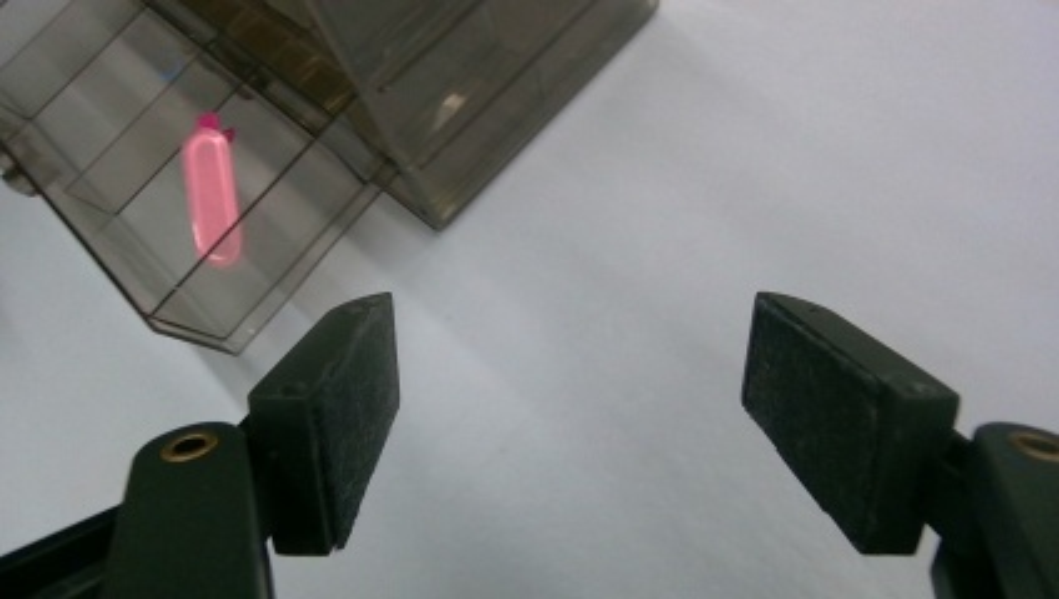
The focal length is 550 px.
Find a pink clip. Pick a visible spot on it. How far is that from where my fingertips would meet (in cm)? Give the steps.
Where the fingertips would meet: at (571, 330), depth ≈ 11.2 cm
Pink clip: at (208, 143), depth ≈ 17.5 cm
Forward = object depth − fingertip depth = 17.5 − 11.2 = 6.3 cm
Right of the fingertips ≈ -11.2 cm
Down from the fingertips ≈ -5.7 cm
Straight-line distance = √(forward² + right² + down²) = √(6.3² + (-11.2)² + (-5.7)²) = 14.1 cm
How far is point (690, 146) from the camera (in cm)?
20.0
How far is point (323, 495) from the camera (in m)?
0.068
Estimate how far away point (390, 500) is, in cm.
17.0
